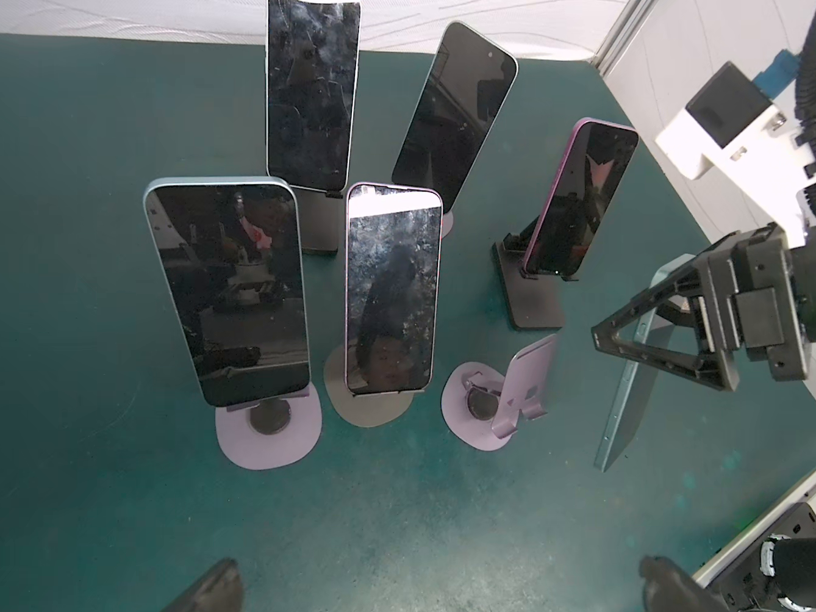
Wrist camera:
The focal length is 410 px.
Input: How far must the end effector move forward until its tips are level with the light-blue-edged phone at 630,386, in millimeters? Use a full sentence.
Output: For the fingertips to be even with the light-blue-edged phone at 630,386, the arm must advance 169 millimeters.
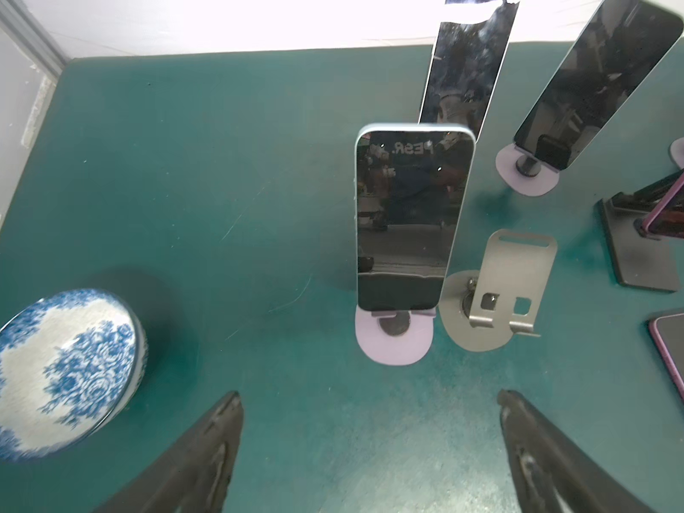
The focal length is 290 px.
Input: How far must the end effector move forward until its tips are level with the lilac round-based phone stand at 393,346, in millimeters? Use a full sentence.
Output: For the fingertips to be even with the lilac round-based phone stand at 393,346, the arm must advance 159 millimeters.
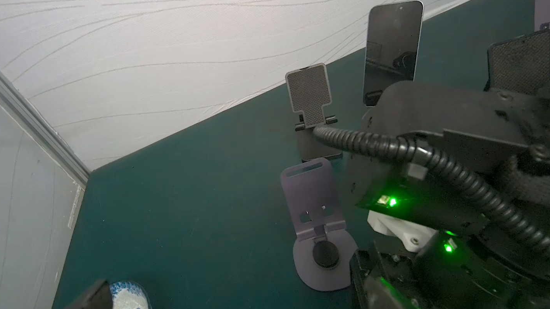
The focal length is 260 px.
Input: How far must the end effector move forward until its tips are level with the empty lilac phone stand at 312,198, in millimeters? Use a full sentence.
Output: For the fingertips to be even with the empty lilac phone stand at 312,198, the arm must advance 182 millimeters.
